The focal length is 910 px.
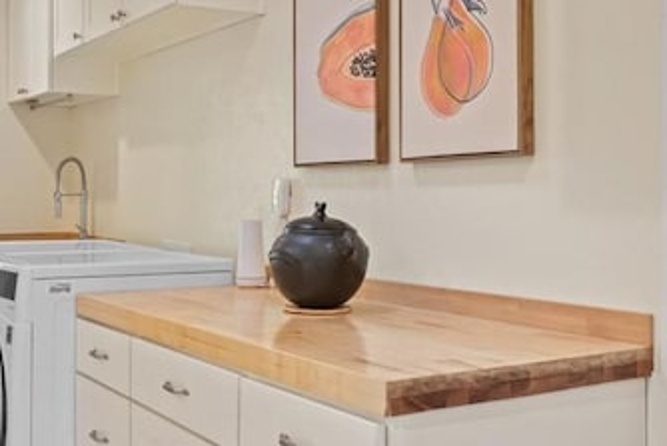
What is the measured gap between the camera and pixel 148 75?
12.5ft

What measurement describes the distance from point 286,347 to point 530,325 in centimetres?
58

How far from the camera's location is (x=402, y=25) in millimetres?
2308

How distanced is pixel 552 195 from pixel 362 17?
0.81 m

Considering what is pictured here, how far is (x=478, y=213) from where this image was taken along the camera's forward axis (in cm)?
211

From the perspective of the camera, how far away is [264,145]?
2.96 m

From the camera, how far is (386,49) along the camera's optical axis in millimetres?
2379

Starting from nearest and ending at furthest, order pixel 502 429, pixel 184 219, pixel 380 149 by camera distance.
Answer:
pixel 502 429
pixel 380 149
pixel 184 219

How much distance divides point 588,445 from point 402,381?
1.48ft

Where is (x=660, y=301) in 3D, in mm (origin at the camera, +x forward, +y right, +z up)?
(1692, 602, -143)

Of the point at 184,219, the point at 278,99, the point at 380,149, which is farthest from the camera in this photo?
the point at 184,219

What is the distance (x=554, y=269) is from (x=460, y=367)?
541mm

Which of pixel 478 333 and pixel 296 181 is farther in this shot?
pixel 296 181

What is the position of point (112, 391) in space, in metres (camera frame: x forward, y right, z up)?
(2.30, -0.56, -0.42)

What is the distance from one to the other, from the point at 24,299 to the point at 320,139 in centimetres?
93

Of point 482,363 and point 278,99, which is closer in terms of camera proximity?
point 482,363

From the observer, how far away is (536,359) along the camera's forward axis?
155 centimetres

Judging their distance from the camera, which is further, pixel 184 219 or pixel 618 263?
pixel 184 219

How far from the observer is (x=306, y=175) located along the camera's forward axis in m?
2.75

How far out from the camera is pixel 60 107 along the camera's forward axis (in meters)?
4.81

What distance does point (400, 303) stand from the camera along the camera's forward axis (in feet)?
7.63

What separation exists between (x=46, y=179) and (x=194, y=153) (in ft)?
5.55

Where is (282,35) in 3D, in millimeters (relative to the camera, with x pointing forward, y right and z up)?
(2841, -160, 590)
